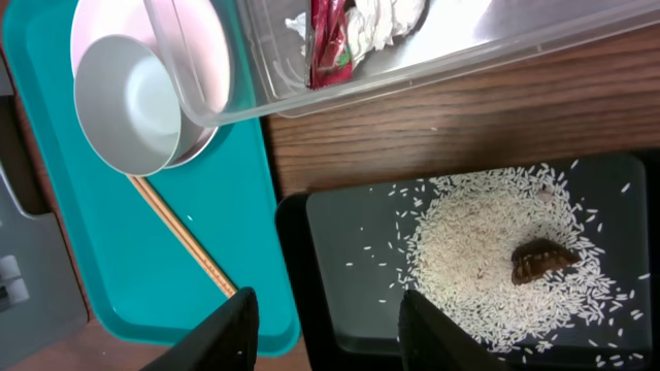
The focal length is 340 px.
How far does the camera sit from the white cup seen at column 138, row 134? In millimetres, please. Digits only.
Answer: 343
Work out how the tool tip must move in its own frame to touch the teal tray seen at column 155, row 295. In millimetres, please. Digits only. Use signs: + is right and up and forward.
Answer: (-215, -226, 245)
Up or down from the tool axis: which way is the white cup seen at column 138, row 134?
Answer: down
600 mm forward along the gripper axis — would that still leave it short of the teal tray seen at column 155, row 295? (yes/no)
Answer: no
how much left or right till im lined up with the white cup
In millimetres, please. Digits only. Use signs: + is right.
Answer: -196
